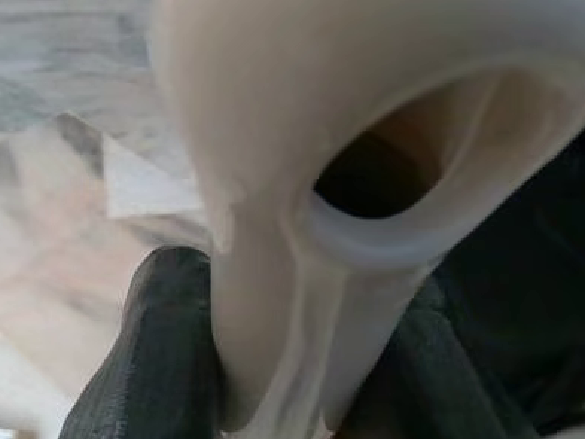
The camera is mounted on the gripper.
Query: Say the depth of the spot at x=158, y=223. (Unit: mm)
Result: 1092 millimetres.
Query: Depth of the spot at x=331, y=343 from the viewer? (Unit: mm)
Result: 64 millimetres.
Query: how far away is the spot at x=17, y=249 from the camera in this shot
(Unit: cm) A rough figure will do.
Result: 98 centimetres.
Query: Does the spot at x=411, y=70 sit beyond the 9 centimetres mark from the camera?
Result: No.
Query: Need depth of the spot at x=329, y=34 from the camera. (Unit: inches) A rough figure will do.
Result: 2 inches.
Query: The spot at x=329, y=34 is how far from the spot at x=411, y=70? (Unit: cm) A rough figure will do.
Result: 1 centimetre.
